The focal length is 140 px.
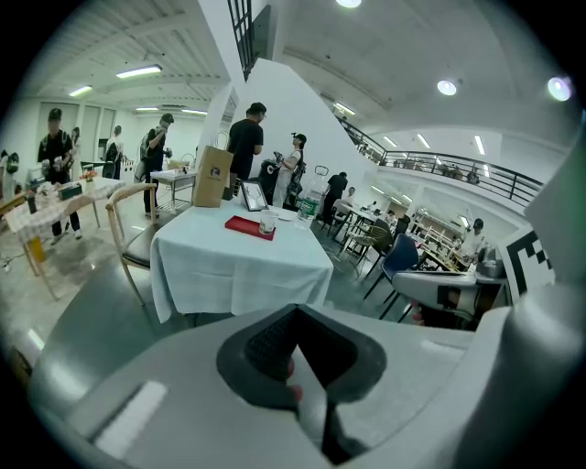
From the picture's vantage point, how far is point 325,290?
51.4 centimetres

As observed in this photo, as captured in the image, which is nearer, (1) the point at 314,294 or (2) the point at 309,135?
(1) the point at 314,294

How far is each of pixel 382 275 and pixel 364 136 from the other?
512.6cm

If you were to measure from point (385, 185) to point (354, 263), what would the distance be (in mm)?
4097

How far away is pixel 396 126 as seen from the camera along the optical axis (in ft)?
10.489

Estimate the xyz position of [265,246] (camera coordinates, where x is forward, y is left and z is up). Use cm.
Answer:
(47.5, 10.1, -3.8)

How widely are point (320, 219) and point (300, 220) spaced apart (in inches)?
123.60

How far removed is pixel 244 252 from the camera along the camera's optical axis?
0.409m

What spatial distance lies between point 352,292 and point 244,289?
140.0cm

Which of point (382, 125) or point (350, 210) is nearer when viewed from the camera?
point (350, 210)

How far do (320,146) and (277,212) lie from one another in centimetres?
315.2

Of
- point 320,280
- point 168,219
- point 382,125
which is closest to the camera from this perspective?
point 320,280

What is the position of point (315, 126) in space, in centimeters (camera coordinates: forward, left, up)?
(284.1, -52.5, 267.5)

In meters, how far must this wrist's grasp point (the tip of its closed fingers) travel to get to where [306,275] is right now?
0.365

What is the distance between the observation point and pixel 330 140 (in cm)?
307.5

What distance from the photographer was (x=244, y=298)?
17.70 inches

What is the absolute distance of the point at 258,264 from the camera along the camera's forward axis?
1.344ft

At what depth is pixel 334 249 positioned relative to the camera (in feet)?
7.838

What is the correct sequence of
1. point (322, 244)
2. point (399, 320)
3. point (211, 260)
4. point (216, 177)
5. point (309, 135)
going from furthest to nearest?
point (309, 135) → point (322, 244) → point (399, 320) → point (216, 177) → point (211, 260)

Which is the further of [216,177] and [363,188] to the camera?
[363,188]

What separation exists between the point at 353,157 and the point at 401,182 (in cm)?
204.2

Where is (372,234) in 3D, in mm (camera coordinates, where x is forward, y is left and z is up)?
(1736, -1066, 15)

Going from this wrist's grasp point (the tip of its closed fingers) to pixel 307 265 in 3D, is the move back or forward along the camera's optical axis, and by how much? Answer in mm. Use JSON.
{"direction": "forward", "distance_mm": 347}

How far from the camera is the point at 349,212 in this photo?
2.622 m

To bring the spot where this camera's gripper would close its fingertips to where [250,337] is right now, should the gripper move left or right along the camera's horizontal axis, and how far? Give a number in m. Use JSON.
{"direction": "left", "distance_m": 0.029}

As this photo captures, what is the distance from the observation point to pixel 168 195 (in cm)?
203.1

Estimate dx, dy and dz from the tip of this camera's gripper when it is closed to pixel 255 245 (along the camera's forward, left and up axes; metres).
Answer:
(0.348, 0.140, 0.020)
